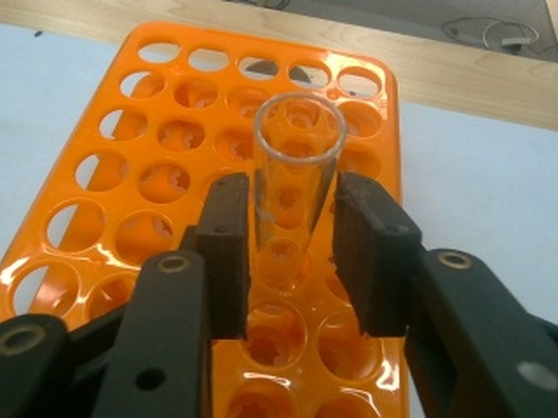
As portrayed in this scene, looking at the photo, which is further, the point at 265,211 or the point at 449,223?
the point at 449,223

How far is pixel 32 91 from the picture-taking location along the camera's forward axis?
0.681 ft

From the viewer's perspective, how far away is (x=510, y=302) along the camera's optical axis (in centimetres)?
6.3

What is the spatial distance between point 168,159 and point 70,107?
111mm

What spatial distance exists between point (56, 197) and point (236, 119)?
7.0 cm

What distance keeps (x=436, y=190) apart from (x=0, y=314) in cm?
19.4

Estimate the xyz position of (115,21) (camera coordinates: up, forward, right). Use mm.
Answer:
(139, 275, -121)

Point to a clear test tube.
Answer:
(297, 145)

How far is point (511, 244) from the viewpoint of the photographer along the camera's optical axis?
19.2 centimetres

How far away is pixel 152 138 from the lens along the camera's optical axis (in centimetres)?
13.9

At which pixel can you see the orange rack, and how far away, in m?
[112, 183], 0.129 m

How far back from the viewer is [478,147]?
0.223m

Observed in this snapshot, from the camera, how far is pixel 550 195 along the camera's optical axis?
0.689 feet

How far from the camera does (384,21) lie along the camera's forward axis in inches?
55.45

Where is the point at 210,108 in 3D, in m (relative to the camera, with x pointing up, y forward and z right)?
(0.040, 0.150, -0.028)

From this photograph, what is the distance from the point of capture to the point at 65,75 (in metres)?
0.216

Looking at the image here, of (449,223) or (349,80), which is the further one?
(449,223)

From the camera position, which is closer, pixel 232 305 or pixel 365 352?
pixel 232 305

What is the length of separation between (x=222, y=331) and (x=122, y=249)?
0.056 metres
